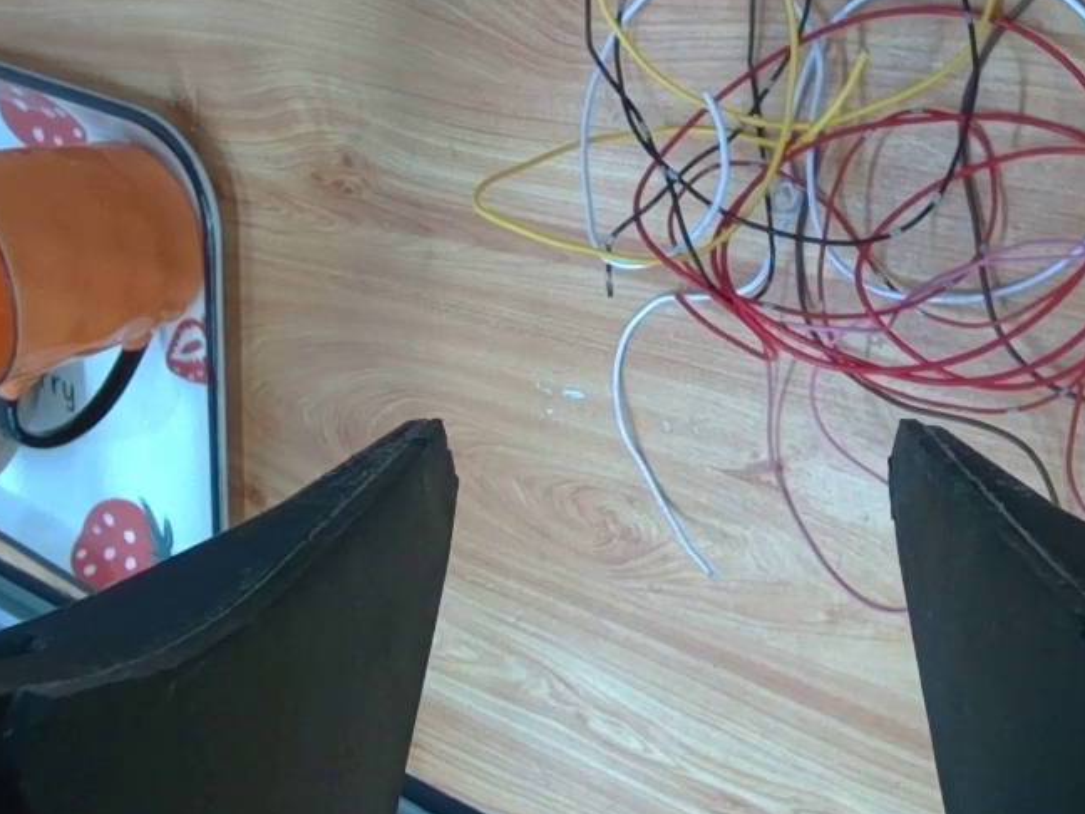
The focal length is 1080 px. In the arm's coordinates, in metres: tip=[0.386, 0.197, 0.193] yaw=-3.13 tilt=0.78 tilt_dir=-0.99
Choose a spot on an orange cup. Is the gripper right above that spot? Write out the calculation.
Orange cup: at (42, 240)
Where the gripper would land: (980, 244)
Offset right in the picture ≈ -0.323 m
Offset up in the picture ≈ -0.011 m
Picture right, in the arm's axes = (cos(yaw), sin(yaw)) = (cos(-3.13), sin(-3.13)) = (-1.000, -0.012)
Picture up, in the arm's axes = (-sin(yaw), cos(yaw)) = (0.012, -1.000)
Move = offset right × picture right + offset up × picture up = -0.323 × (-1.000, -0.012) + (-0.011) × (0.012, -1.000) = (0.323, 0.015) m
Target = tip + move = (0.386, 0.197) + (0.323, 0.015) = (0.709, 0.212) m
Length of the move = √(0.323² + 0.015²) = 0.323 m
Lined up (within 0.02 m)? 0.323 ≥ 0.02, so no
